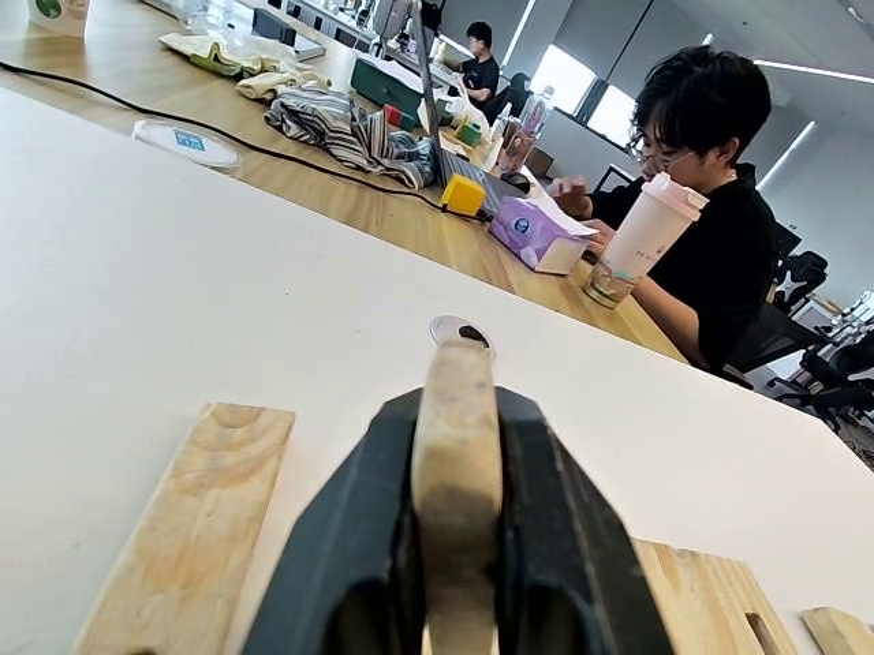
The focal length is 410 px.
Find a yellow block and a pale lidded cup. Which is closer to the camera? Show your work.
Yellow block: at (464, 193), depth: about 64.9 cm
Pale lidded cup: at (642, 239), depth: about 58.4 cm
Comparison: 58.4 < 64.9
Answer: pale lidded cup
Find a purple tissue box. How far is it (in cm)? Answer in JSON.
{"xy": [536, 234], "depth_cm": 61.8}
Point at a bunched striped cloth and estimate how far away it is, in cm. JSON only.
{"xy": [348, 127], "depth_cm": 60.7}
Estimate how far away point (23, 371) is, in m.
0.170
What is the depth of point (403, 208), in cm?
58.3
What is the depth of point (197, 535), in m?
0.138
